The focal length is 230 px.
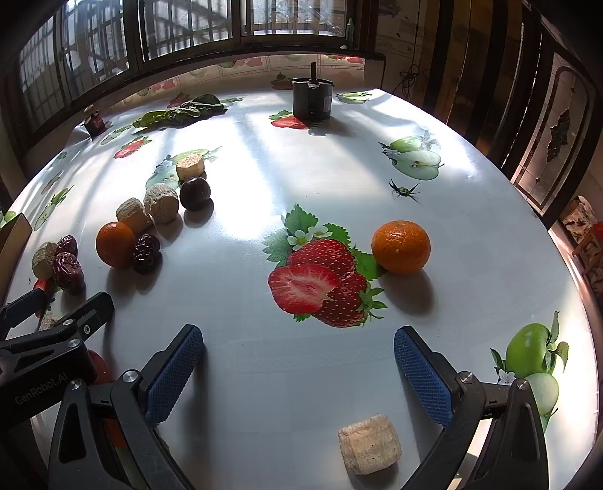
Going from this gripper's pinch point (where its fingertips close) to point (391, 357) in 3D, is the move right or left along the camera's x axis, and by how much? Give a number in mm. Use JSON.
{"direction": "right", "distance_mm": 47}

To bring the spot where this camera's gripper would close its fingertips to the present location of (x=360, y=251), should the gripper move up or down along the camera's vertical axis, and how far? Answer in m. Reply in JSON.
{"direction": "up", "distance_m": 0.042}

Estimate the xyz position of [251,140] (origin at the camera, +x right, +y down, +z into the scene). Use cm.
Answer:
(-5.5, -14.3, 24.4)

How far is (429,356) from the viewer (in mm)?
76

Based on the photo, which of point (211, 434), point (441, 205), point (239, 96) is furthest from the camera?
point (239, 96)

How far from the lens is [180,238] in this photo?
15.1 centimetres

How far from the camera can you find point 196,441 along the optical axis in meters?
0.077

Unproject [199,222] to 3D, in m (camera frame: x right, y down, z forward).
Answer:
(-0.073, -0.028, 0.161)

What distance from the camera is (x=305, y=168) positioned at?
20.3cm

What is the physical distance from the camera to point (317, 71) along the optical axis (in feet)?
1.382

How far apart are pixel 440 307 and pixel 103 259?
0.228 m

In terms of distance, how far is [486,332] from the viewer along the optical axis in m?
0.106

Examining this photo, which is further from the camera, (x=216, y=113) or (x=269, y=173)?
(x=216, y=113)

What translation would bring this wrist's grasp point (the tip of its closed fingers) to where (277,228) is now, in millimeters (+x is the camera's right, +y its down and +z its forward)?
(-15, -58, 27)

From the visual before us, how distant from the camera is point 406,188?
0.189 m

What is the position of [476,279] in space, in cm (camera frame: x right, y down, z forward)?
(12.9, 1.3, 13.0)

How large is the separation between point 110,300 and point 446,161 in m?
0.322

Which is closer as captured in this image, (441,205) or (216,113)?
(441,205)

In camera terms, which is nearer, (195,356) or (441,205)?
(195,356)

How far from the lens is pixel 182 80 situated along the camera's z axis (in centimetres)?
41.0

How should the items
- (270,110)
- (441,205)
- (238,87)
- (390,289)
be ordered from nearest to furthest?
(390,289) → (441,205) → (270,110) → (238,87)

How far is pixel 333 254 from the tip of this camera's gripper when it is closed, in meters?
0.047

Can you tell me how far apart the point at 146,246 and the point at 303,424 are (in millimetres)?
139

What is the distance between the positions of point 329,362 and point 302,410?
0.027 meters

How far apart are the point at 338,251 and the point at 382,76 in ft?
4.376

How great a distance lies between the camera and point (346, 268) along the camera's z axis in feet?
0.449

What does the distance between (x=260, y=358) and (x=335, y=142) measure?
23.6 cm
